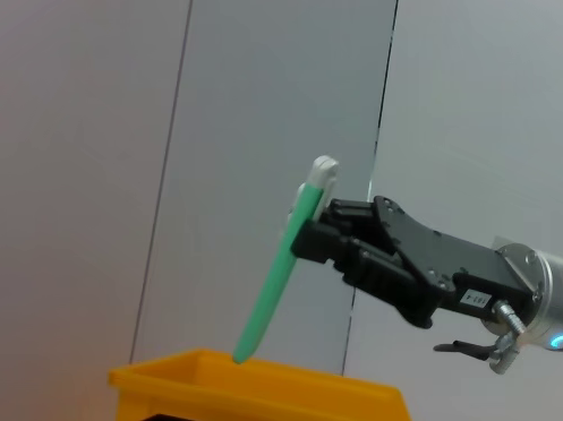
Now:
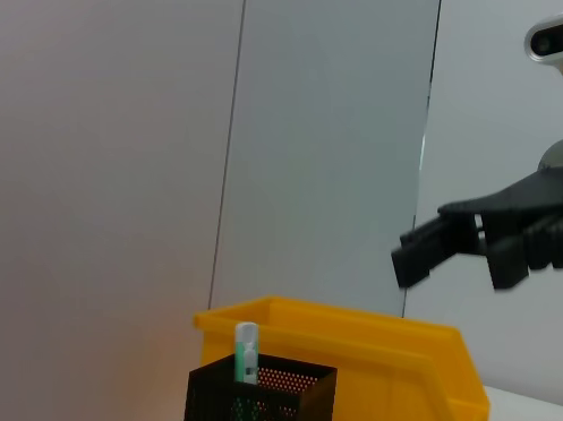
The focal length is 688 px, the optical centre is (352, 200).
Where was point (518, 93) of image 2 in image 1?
[465, 145]
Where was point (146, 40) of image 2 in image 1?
[77, 71]
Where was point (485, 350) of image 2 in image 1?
[426, 408]
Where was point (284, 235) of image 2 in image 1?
[219, 284]
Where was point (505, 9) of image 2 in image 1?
[454, 62]
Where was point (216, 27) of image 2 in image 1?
[156, 63]
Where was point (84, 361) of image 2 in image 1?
out of view
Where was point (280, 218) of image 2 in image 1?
[215, 265]
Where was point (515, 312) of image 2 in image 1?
[458, 369]
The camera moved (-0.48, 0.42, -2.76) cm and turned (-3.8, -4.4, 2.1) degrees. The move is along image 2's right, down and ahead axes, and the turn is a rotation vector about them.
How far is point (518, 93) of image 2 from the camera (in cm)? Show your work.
In image 1: (465, 145)
Lens distortion: small
Corrected for the turn = (465, 145) rotated by (3.8, 4.4, -2.1) degrees = (518, 92)
Shift in y = 92 − 93 = -1 px, too small to triangulate
Depth by eye ≈ 93.7 cm
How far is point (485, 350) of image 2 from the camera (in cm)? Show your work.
In image 1: (426, 408)
Lens distortion: small
Corrected for the turn = (426, 408) rotated by (3.8, 4.4, -2.1) degrees = (485, 357)
Shift in y = 357 − 350 = 7 px, too small to triangulate
Depth by eye ≈ 94.5 cm
